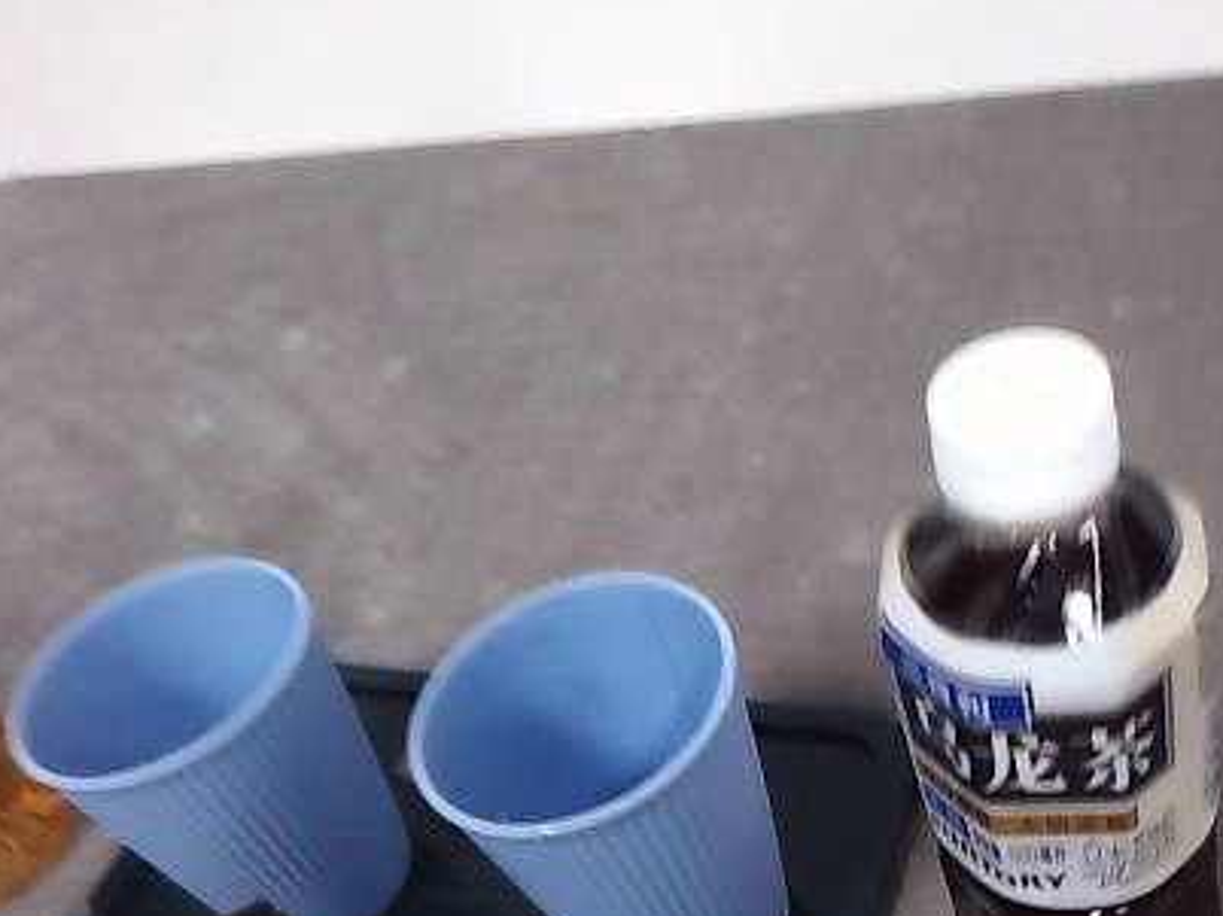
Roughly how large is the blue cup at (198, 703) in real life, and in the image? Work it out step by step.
Actual size ~ 11.9 cm
Endpoints: (78, 614), (405, 857)
Size in pixels = sqrt((405 - 78)**2 + (857 - 614)**2) = 407 px
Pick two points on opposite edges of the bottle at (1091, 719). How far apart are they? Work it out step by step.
Actual size ~ 5.7 cm
Endpoints: (905, 728), (1209, 714)
Size in pixels = sqrt((1209 - 905)**2 + (728 - 714)**2) = 304 px
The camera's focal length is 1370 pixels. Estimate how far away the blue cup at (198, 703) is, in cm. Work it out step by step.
Distance from the camera = focal length * actual size / size in pixels = 1370 * 11.9 / 407 = 40.1 cm
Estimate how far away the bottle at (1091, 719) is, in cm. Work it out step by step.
Distance from the camera = focal length * actual size / size in pixels = 1370 * 5.7 / 304 = 25.7 cm
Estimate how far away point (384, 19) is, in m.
0.766
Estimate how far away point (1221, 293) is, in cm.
55.8
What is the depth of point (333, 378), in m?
0.659
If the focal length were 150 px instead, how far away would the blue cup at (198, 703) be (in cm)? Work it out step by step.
Distance from the camera = focal length * actual size / size in pixels = 150 * 11.9 / 407 = 4.4 cm
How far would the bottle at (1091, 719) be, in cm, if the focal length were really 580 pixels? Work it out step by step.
Distance from the camera = focal length * actual size / size in pixels = 580 * 5.7 / 304 = 10.9 cm
